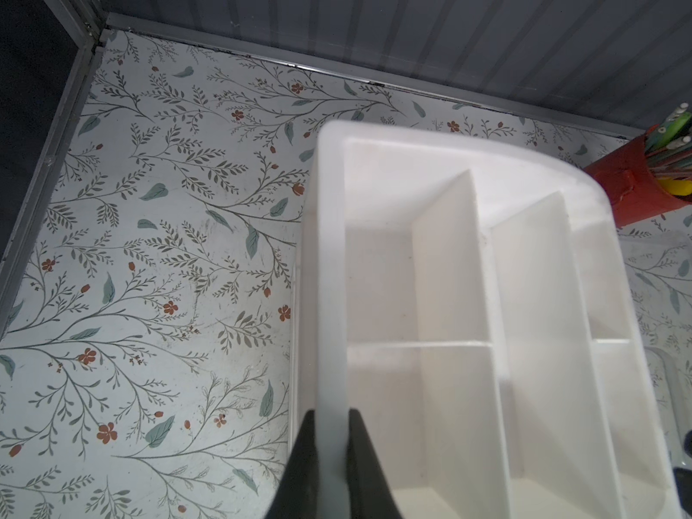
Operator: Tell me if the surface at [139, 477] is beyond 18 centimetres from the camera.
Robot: Yep
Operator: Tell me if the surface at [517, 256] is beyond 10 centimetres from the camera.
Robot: Yep
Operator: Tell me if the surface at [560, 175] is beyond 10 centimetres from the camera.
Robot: Yep
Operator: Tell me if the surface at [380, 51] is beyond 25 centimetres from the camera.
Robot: Yep
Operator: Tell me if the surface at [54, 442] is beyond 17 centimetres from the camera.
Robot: Yep
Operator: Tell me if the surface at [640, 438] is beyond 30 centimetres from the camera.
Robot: Nope
